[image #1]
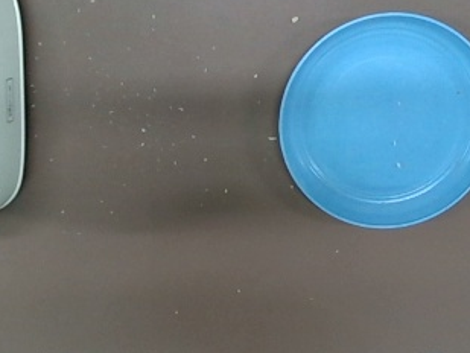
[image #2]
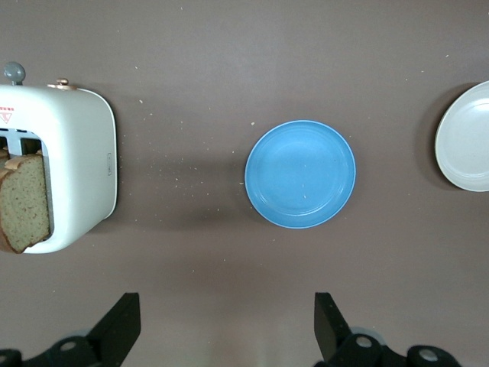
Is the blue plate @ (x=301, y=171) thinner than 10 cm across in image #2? no
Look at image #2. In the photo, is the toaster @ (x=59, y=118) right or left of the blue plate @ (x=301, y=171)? left
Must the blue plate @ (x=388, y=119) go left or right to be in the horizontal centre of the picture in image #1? left
